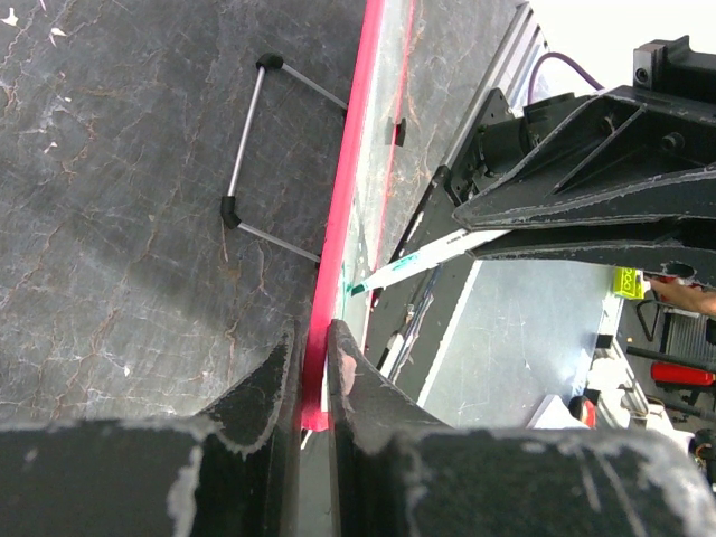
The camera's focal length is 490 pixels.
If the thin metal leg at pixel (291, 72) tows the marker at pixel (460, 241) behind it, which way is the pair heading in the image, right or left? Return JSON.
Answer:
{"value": "left"}
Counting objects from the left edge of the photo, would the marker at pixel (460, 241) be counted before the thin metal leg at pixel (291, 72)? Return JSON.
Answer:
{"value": "no"}
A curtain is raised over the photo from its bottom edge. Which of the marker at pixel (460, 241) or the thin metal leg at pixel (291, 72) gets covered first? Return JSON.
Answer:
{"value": "the marker"}
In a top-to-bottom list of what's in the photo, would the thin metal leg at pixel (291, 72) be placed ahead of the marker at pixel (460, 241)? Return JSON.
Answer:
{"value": "yes"}
